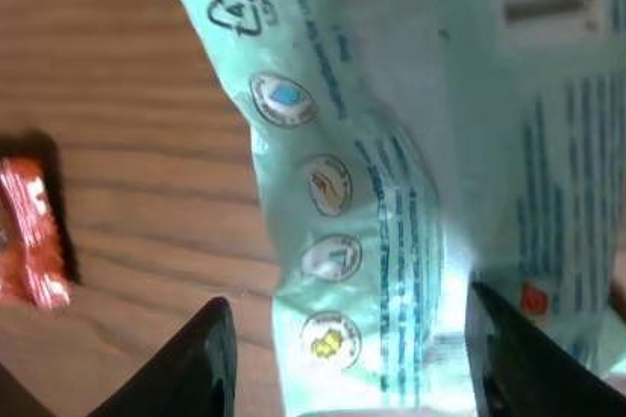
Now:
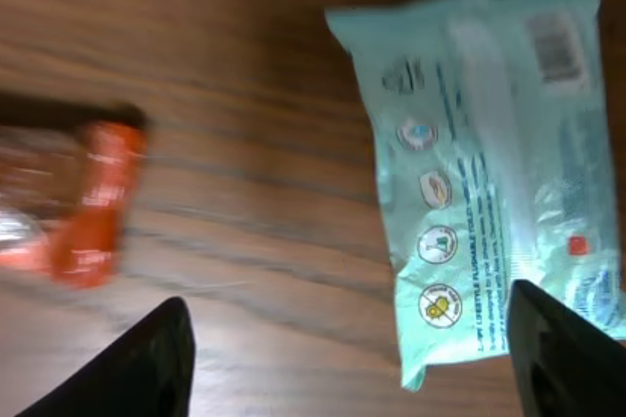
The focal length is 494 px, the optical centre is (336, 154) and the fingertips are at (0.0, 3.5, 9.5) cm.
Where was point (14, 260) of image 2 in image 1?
out of view
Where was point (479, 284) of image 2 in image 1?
[389, 316]
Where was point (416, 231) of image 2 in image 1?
[299, 241]
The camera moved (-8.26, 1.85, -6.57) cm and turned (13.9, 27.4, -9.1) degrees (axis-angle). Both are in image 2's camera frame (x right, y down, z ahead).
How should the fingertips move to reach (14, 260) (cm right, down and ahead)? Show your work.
Same point in image 1: out of view, so can't triangulate
Depth ≈ 14.0 cm
Right of the camera = (x - centre x) * depth / focal length = (14 - 336) * 14.0 / 494 = -9.1 cm
Down from the camera = (y - centre y) * depth / focal length = (260 - 154) * 14.0 / 494 = 3.0 cm
From the fingertips = (right, down, depth) - fingertips = (-9.1, 3.0, 14.0) - (0.0, 3.5, 9.5) = (-9.1, -0.5, 4.5) cm
Between the fingers? no
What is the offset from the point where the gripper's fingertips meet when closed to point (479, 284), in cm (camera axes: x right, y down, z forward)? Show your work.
Same point in image 1: (389, 316)
Lens distortion: small
Corrected for the turn = (389, 316) rotated by (-13.9, -27.4, 9.1) degrees = (89, 474)
Disparity in x = 89 - 479 = -390 px
Pixels from centre = 89 - 336 = -247 px
Depth = (focal length * move right - pixels from centre * move ahead) / disparity = (494 * (-8.26) - (-247) * (-6.57)) / (-390) = (-4080.44 - 1622.79) / (-390) = -5703.23 / (-390) = 14.6 cm
Right of the camera = (x - centre x) * depth / focal length = (479 - 336) * 14.6 / 494 = 4.2 cm
Down from the camera = (y - centre y) * depth / focal length = (284 - 154) * 14.6 / 494 = 3.8 cm
From the fingertips = (right, down, depth) - fingertips = (4.2, 3.8, 14.6) - (0.0, 3.5, 9.5) = (4.2, 0.3, 5.1) cm
Between the fingers? no
